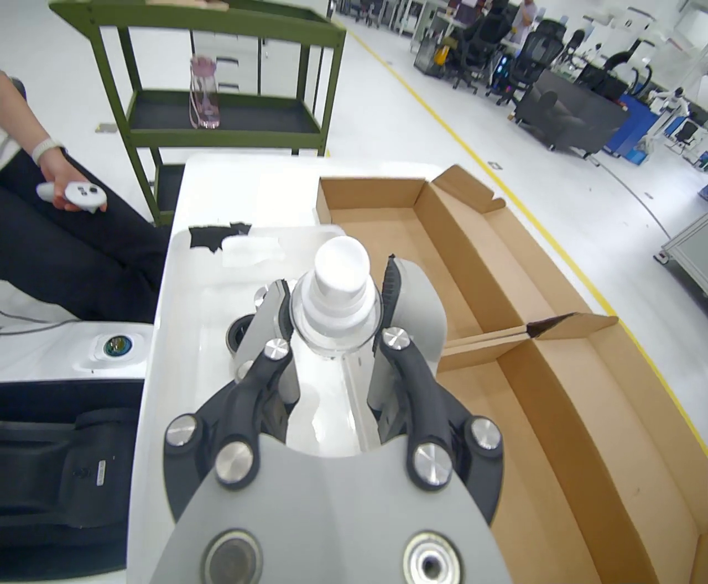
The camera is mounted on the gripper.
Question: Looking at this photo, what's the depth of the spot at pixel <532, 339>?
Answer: 0.32 metres

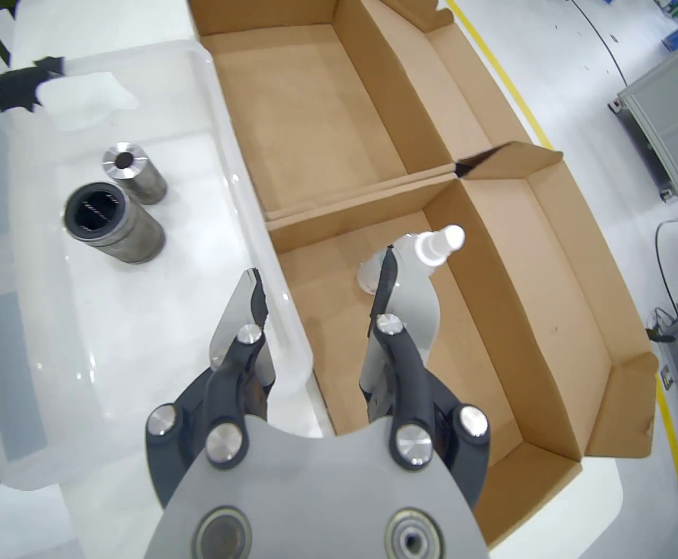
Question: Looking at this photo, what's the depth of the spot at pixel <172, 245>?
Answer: 0.26 metres

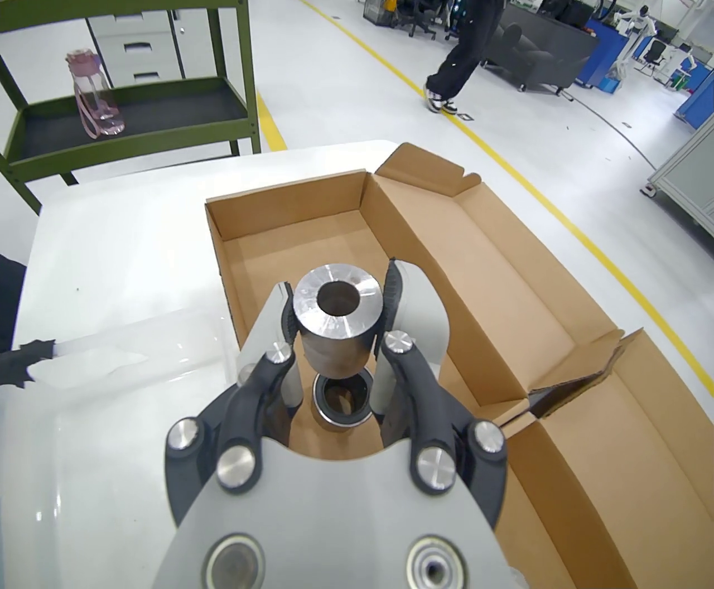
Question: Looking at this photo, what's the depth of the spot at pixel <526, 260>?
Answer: 0.40 metres

